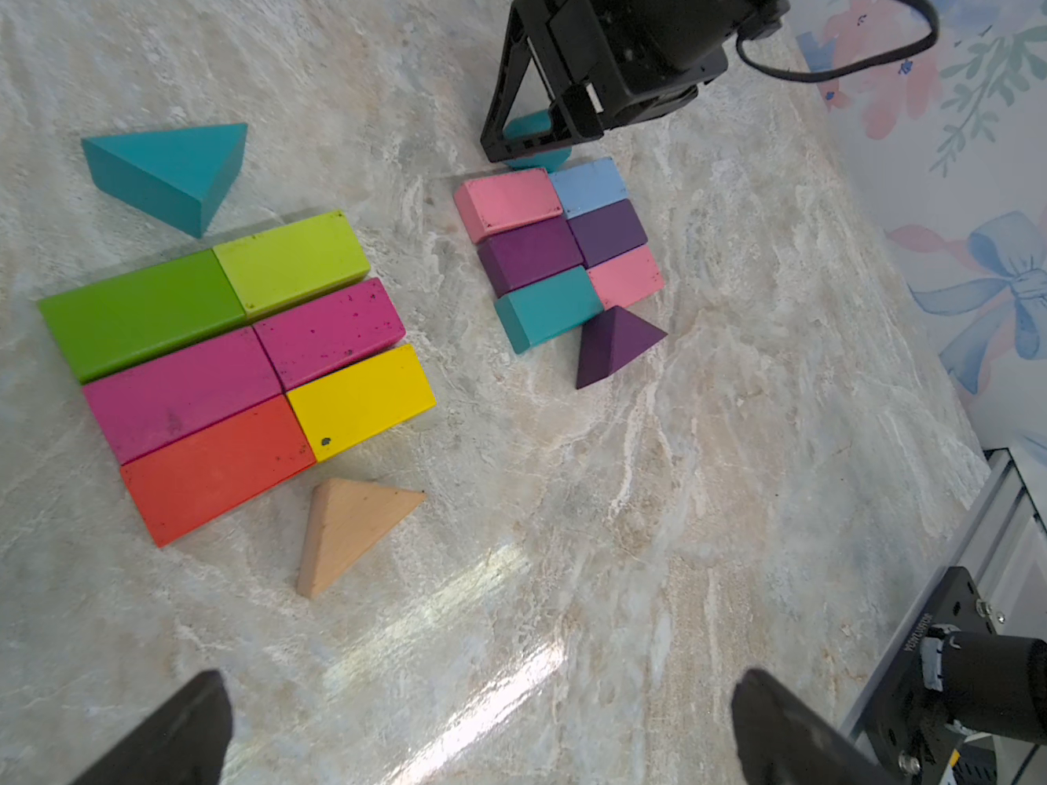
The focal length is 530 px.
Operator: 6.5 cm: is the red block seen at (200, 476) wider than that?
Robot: No.
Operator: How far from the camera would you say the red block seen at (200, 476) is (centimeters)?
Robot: 19.2 cm.
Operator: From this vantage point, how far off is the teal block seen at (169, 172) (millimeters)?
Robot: 197 mm.
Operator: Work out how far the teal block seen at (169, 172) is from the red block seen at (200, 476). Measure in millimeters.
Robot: 107 mm.
